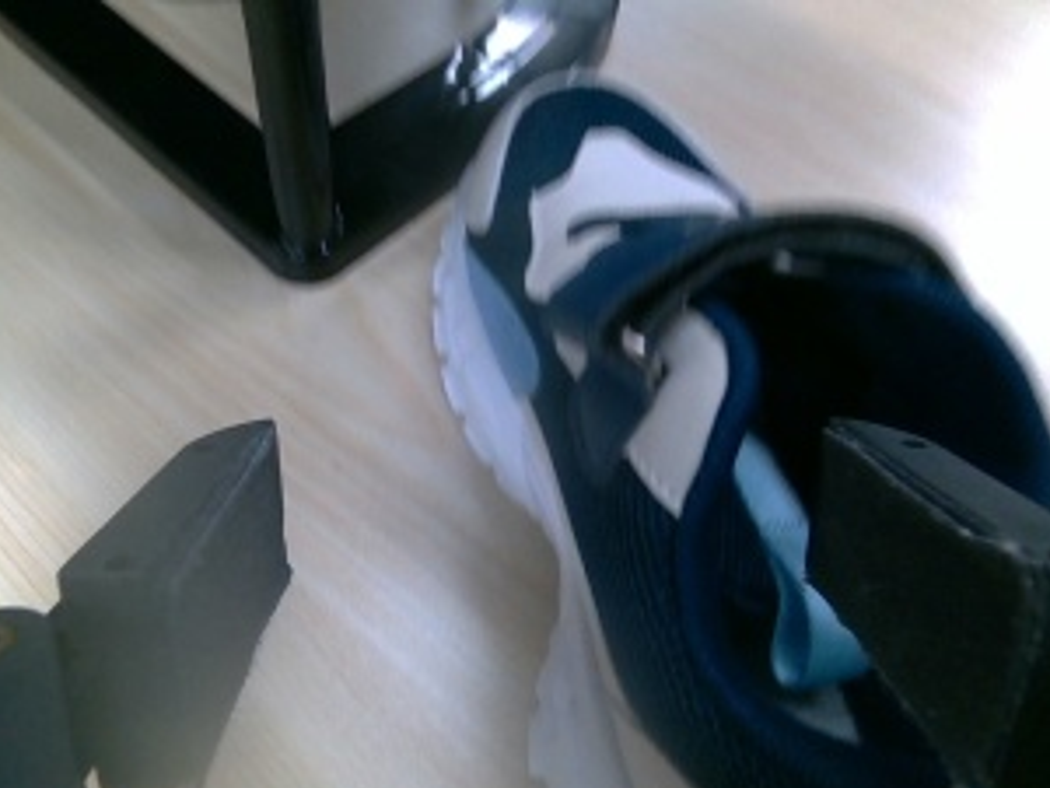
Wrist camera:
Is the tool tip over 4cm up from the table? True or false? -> true
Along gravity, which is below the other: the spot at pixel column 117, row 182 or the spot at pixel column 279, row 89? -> It's the spot at pixel column 117, row 182.
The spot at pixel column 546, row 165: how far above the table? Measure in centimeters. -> Its height is 5cm.
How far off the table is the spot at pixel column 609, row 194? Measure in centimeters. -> It's 5cm up.
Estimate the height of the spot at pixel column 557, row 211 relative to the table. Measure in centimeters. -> Its height is 5cm.
